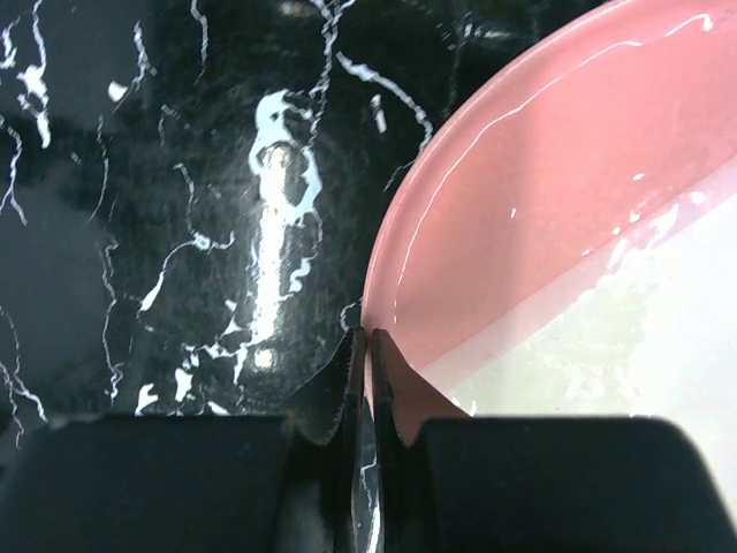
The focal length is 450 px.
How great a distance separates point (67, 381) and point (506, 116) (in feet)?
0.66

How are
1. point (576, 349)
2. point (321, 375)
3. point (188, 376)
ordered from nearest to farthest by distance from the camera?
1. point (321, 375)
2. point (576, 349)
3. point (188, 376)

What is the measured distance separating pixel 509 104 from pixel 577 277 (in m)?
0.06

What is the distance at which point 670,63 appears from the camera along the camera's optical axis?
0.418 ft

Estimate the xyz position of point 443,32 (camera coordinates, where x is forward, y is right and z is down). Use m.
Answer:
(0.136, 0.021, -0.075)

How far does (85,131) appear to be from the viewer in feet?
0.52

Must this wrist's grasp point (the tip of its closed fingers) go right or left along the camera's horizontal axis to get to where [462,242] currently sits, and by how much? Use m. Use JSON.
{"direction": "right", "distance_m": 0.031}

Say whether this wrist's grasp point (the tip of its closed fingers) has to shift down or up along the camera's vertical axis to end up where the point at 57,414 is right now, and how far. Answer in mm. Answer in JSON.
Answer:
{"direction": "down", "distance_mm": 39}

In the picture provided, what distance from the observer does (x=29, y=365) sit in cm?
18.9

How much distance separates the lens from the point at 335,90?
144 mm

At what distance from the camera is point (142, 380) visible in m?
0.18

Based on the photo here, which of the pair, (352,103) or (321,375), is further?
(352,103)

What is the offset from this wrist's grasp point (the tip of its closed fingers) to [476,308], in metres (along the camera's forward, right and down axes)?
(0.005, 0.037, -0.010)

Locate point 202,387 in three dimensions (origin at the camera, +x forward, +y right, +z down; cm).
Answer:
(18.1, -6.9, 4.3)

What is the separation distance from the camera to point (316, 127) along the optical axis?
0.15 meters

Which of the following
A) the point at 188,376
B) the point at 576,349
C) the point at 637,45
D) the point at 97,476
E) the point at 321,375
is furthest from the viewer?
the point at 188,376

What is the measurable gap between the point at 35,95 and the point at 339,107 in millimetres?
109

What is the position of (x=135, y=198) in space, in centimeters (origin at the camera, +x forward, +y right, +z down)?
(16.3, -8.7, -3.0)

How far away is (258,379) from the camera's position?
0.579 feet

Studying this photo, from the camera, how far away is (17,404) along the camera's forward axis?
0.20 m

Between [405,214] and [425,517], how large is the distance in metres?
0.12

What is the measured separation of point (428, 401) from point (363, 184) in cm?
8.6

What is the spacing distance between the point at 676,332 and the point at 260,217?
0.15m

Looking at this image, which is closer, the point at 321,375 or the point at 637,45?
the point at 321,375

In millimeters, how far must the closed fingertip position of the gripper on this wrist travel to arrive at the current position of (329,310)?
23

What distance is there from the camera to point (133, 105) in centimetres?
15.4

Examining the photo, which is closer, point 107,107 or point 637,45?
point 637,45
